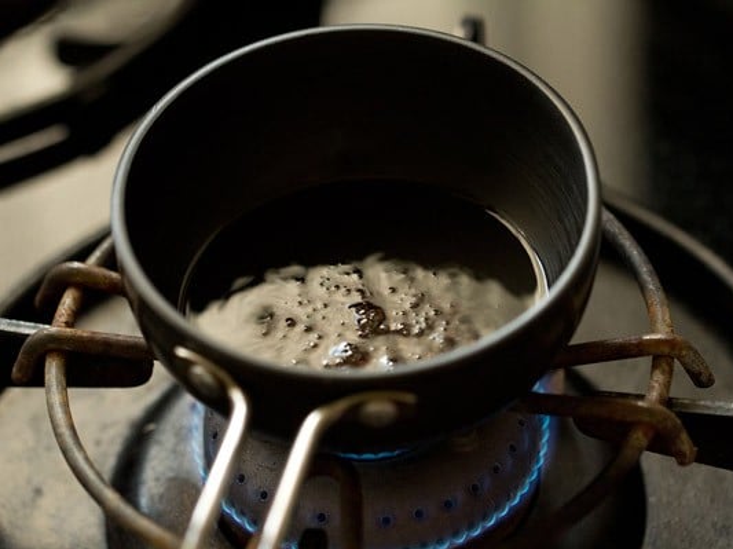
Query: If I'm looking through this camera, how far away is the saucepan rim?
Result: Looking through the camera, the saucepan rim is about 0.438 m away.
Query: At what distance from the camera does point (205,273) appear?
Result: The z-distance from the camera to point (205,273) is 0.547 m.
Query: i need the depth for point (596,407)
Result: Measured from the camera, point (596,407) is 0.487 m away.
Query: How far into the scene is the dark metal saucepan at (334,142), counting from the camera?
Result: Looking through the camera, the dark metal saucepan at (334,142) is about 0.573 m away.
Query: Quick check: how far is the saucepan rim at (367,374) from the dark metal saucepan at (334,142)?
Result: The straight-line distance between the saucepan rim at (367,374) and the dark metal saucepan at (334,142) is 0.153 m.
